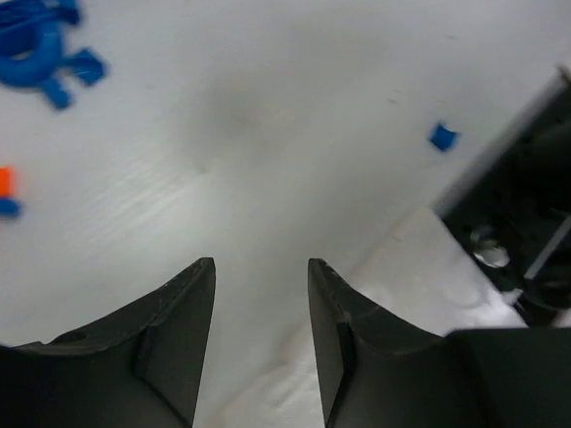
> Could you check if point (237, 74) is closer to the camera than 10 cm? Write 1 for yes and 0 for no.
0
> What's the z-distance of point (259, 134) from the camera, in centimeters? Round it.
around 25 cm
> distance from point (259, 134) to point (108, 201), in centimeters? Round it.
around 10 cm
> What is the depth value of point (216, 380), in centimeters? Round it.
around 21 cm
> Check whether the distance from the camera to point (451, 178) exceeds 44 cm. Write 1 for yes and 0 for no.
0
> For point (345, 236) and point (337, 394), whose distance to the camera is larger?
point (345, 236)
> depth from camera for point (108, 201)
(in centimeters) Round it.
around 21 cm
> What's the as-the-crow-flies distance from point (337, 394) to point (216, 380), in centimeters? Round it.
around 14 cm
